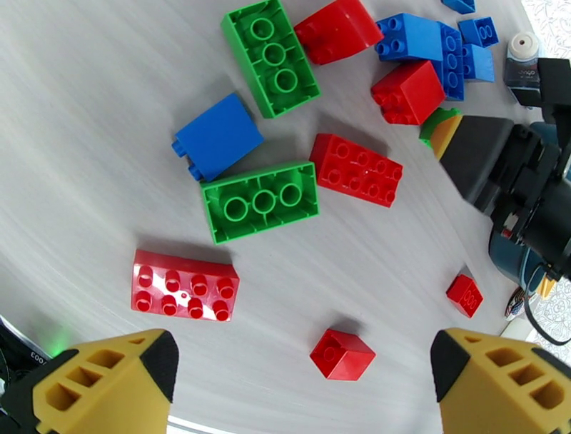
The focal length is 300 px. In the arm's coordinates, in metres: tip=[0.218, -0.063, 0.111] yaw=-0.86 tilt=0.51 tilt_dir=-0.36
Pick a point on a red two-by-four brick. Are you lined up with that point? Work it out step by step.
Red two-by-four brick: pixel (171, 285)
Where the gripper would land: (221, 251)
Error right in the image ≈ -0.035 m
Error up in the image ≈ -0.010 m
Image right, in the arm's axes = (cos(yaw), sin(yaw)) = (cos(-0.86), sin(-0.86)) = (0.652, -0.758)
Image up, in the arm's axes = (-sin(yaw), cos(yaw)) = (0.758, 0.652)
Move = error right × image right + error up × image up = -0.035 × (0.652, -0.758) + (-0.010) × (0.758, 0.652) = (-0.030, 0.020) m
Goal = tip + move = (0.218, -0.063) + (-0.030, 0.020) = (0.188, -0.043) m
Length of the move = √((-0.030)² + 0.020²) = 0.036 m
Lined up (within 0.02 m)? 0.036 ≥ 0.02, so no
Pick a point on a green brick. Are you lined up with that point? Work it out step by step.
Green brick: pixel (258, 31)
Where the gripper would land: (221, 251)
Error right in the image ≈ 0.019 m
Error up in the image ≈ 0.131 m
Image right, in the arm's axes = (cos(yaw), sin(yaw)) = (cos(-0.86), sin(-0.86)) = (0.652, -0.758)
Image up, in the arm's axes = (-sin(yaw), cos(yaw)) = (0.758, 0.652)
Move = error right × image right + error up × image up = 0.019 × (0.652, -0.758) + 0.131 × (0.758, 0.652) = (0.112, 0.071) m
Goal = tip + move = (0.218, -0.063) + (0.112, 0.071) = (0.330, 0.008) m
Length of the move = √(0.112² + 0.071²) = 0.133 m
Lined up (within 0.02 m)? 0.133 ≥ 0.02, so no
